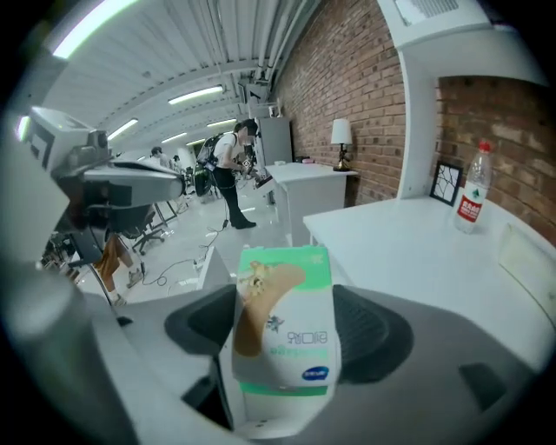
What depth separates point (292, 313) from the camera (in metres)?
0.074

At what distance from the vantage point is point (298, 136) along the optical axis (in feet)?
5.988

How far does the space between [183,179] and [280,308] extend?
5.98 inches

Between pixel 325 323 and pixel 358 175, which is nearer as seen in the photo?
pixel 325 323

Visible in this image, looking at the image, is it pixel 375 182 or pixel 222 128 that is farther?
pixel 222 128

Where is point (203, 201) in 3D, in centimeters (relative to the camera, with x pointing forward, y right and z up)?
(347.3, -228.6, 61.4)

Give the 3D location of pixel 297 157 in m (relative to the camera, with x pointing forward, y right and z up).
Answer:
(1.783, 0.225, 0.936)

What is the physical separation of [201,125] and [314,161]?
4.869 metres

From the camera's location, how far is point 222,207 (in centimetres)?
281.4

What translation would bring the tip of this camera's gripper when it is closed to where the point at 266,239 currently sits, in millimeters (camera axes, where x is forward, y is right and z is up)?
(1491, -187, -160)

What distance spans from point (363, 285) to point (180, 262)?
1865mm

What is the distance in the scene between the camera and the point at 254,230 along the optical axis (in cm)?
180.6

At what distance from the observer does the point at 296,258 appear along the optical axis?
0.313 feet

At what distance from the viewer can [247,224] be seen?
1.879 meters

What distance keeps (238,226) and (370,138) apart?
1.791m

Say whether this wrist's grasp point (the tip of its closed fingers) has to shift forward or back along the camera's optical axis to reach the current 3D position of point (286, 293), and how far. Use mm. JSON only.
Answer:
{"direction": "back", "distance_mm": 25}

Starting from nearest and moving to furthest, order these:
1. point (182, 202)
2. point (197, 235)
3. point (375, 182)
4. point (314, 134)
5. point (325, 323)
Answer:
point (325, 323) → point (375, 182) → point (314, 134) → point (197, 235) → point (182, 202)

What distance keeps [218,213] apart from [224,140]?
1.647 metres

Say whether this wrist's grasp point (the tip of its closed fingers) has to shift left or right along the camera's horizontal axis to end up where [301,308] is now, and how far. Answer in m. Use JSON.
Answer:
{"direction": "right", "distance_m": 0.020}

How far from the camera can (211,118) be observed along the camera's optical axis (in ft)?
12.080

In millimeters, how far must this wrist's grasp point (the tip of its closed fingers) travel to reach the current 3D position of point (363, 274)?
136

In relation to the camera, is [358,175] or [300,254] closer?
[300,254]

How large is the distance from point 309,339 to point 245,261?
2.76 inches

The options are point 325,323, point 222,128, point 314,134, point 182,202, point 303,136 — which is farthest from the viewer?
point 222,128

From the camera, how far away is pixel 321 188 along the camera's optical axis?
0.893 metres

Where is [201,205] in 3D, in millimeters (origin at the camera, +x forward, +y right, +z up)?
(3224, -2200, 453)

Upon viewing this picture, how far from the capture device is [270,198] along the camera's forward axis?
8.198 feet
